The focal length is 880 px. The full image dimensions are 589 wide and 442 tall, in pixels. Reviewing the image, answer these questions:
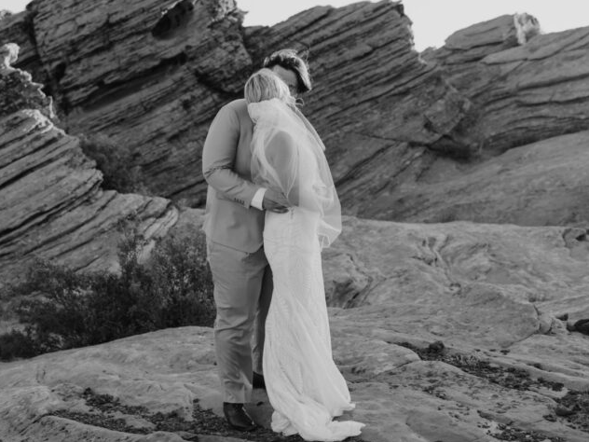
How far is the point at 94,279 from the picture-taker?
40.7 feet

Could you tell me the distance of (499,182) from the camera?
83.4 ft

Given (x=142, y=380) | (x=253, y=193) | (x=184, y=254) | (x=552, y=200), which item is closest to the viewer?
(x=253, y=193)

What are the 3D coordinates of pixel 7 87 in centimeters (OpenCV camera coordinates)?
(-695, -324, 2103)

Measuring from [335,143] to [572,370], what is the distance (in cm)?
2368

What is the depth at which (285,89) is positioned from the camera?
6304mm

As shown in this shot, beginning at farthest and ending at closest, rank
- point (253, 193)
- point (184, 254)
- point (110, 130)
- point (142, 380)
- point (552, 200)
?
point (110, 130)
point (552, 200)
point (184, 254)
point (142, 380)
point (253, 193)

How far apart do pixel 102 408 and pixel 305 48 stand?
1015 inches

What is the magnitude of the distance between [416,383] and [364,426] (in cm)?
105

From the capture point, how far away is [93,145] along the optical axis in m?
23.9

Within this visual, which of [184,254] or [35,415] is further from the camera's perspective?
[184,254]

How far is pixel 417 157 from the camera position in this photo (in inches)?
1194

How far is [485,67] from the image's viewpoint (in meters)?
33.9

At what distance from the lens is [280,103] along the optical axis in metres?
6.22

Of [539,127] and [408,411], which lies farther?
[539,127]

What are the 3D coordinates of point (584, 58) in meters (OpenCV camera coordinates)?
(10.27, -5.77, 31.66)

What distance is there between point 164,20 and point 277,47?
429 centimetres

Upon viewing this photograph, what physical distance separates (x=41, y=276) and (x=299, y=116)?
7.20m

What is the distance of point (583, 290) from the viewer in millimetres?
13750

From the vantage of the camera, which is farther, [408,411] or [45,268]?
[45,268]

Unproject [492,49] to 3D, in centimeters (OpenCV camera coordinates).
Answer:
(789, -683, 3547)

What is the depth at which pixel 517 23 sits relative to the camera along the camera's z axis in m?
36.5

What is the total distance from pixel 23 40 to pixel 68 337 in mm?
20777
